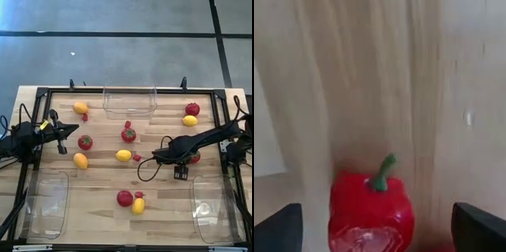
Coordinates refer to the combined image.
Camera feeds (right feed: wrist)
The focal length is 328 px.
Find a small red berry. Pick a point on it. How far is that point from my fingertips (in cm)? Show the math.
Where the fingertips would meet: at (385, 217), depth ≈ 10.9 cm
Small red berry: at (370, 226), depth ≈ 10.2 cm
Ahead = object depth − fingertip depth = 10.2 − 10.9 = -0.7 cm
Right of the fingertips ≈ -0.5 cm
Down from the fingertips ≈ 0.2 cm
Total distance = √(ahead² + right² + down²) = √((-0.7)² + (-0.5)² + 0.2²) = 0.9 cm
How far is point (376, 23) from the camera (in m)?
0.091
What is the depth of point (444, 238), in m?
0.136
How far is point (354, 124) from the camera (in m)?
0.105
